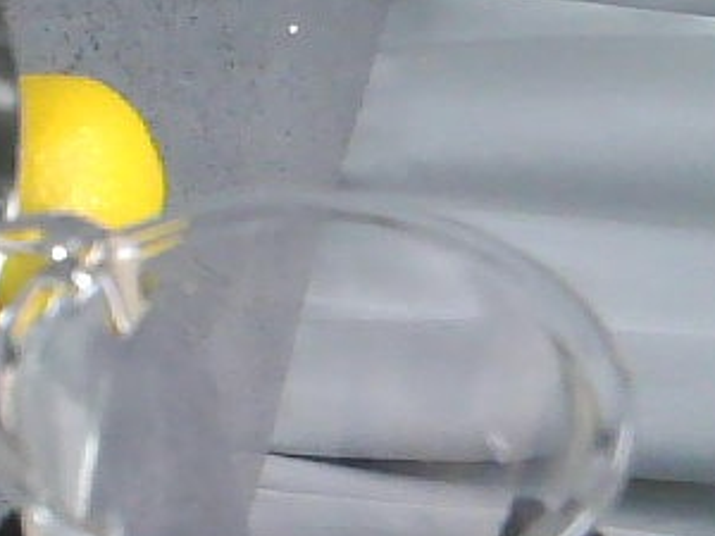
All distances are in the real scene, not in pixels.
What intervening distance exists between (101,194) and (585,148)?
1.649 feet

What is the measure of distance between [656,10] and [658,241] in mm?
167

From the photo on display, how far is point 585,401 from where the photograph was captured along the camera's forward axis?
0.139 metres

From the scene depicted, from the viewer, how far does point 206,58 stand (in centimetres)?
55.1

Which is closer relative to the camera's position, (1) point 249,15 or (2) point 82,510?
(2) point 82,510

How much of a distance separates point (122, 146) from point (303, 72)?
0.379 meters

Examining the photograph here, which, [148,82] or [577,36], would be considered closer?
[148,82]

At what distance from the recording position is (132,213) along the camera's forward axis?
12.17 inches

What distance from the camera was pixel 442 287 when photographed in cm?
12.4

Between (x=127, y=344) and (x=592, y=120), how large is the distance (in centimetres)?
67.9

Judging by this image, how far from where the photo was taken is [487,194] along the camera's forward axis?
2.519 feet

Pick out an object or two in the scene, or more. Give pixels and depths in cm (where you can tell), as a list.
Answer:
- clear glass beaker [318,513]
- yellow lemon [84,167]: 29.5 cm

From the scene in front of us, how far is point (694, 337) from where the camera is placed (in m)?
0.659

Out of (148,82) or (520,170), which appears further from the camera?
(520,170)

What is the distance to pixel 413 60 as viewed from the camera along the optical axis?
2.679ft

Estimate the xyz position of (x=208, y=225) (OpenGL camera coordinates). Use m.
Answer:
(-0.014, 0.004, -0.106)

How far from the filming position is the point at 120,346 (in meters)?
0.103

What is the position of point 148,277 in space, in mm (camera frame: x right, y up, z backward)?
(-19, -1, -103)
